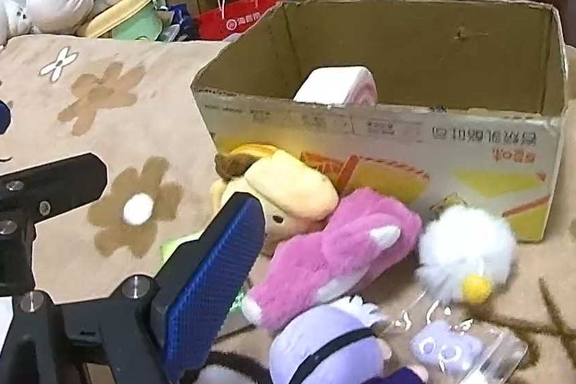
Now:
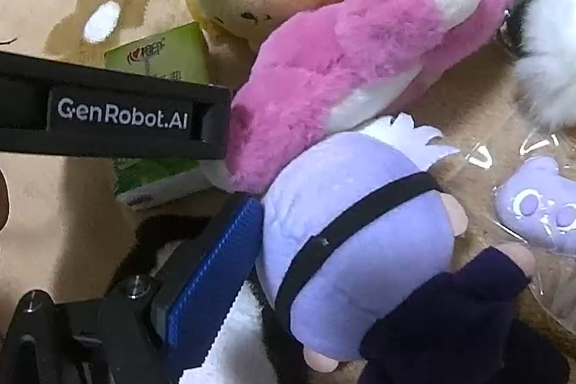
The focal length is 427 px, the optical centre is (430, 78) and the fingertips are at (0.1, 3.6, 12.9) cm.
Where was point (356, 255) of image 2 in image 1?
[329, 367]
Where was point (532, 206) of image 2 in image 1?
[429, 348]
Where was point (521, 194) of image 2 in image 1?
[424, 341]
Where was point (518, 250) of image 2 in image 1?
[420, 369]
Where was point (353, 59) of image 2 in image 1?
[331, 265]
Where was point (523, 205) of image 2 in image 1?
[424, 347]
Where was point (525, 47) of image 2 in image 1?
[420, 261]
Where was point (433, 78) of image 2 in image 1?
[376, 274]
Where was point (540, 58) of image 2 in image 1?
[427, 267]
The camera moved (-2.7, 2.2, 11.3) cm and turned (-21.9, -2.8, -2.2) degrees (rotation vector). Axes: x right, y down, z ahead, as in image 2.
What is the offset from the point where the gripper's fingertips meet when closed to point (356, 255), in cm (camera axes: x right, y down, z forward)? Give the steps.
Match in image 1: (329, 367)
Lens distortion: too large to triangulate
Depth ≈ 9.2 cm
Right of the camera ≈ -1.7 cm
Down from the camera ≈ 4.1 cm
Offset = (right, down, depth) − fingertips = (-1.7, 4.1, 9.2) − (0.1, 3.6, 12.9) = (-1.8, 0.5, -3.7) cm
Between the fingers? maybe
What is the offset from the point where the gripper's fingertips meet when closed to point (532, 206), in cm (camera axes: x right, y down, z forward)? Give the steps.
Match in image 1: (429, 348)
Lens distortion: too large to triangulate
Depth ≈ 13.3 cm
Right of the camera ≈ 3.3 cm
Down from the camera ≈ 4.2 cm
Offset = (right, down, depth) − fingertips = (3.3, 4.2, 13.3) − (0.1, 3.6, 12.9) = (3.2, 0.6, 0.4) cm
Between the fingers? maybe
